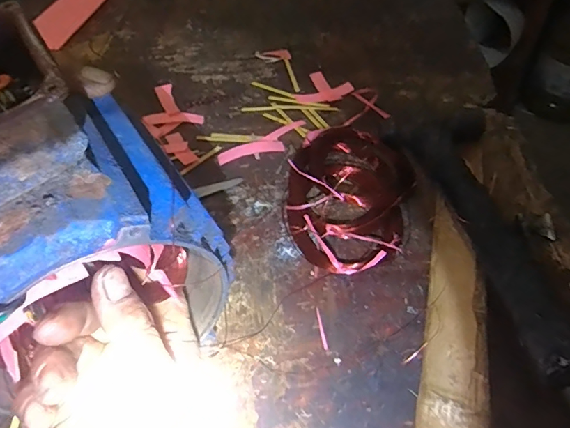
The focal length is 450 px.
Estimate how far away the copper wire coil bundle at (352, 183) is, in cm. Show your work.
Edges: (349, 126), (349, 274)
Actual size ≈ 13.6 cm
Size in pixels = 274 - 126 = 148 px
Depth = focal length * actual size / size in pixels = 450 * 13.6 / 148 = 41.4 cm
